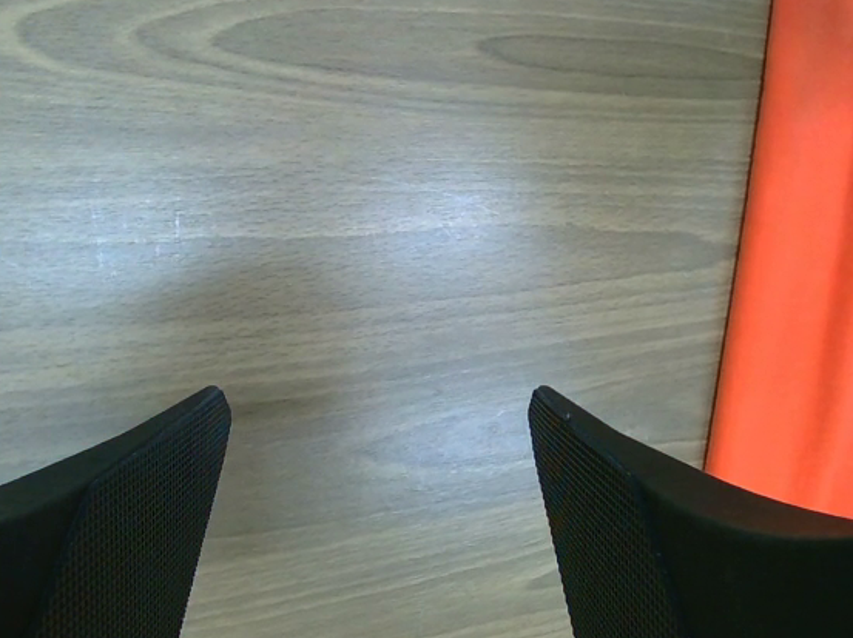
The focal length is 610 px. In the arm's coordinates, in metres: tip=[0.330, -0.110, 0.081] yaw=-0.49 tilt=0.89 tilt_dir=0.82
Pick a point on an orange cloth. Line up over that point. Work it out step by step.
Orange cloth: at (802, 404)
Where the gripper would land: (324, 365)
Offset right in the image ≈ 0.227 m
Offset up in the image ≈ -0.026 m
Image right, in the arm's axes = (cos(yaw), sin(yaw)) = (cos(-0.49), sin(-0.49)) = (0.882, -0.471)
Image up, in the arm's axes = (-sin(yaw), cos(yaw)) = (0.471, 0.882)
Move = offset right × image right + offset up × image up = 0.227 × (0.882, -0.471) + (-0.026) × (0.471, 0.882) = (0.188, -0.130) m
Goal = tip + move = (0.330, -0.110) + (0.188, -0.130) = (0.518, -0.240) m
Distance to move = √(0.188² + (-0.130)²) = 0.229 m
Lined up before moving (within 0.02 m)? 0.229 ≥ 0.02, so no
